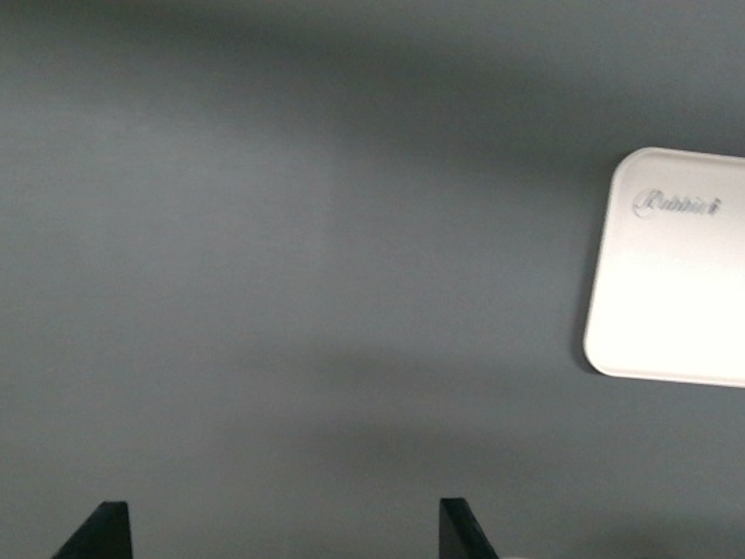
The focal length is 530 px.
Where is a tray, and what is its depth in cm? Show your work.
Position in the image: (678, 267)
Edges: (666, 381), (686, 152)
Span in pixels = sqrt((686 - 666)^2 + (381 - 152)^2) = 230 px
True span ≈ 22.7 cm
Depth = focal length * true span / span in pixels = 530 * 22.7 / 230 = 52.3 cm
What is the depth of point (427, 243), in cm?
50.7
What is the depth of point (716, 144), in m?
0.508
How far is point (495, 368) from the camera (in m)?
0.532
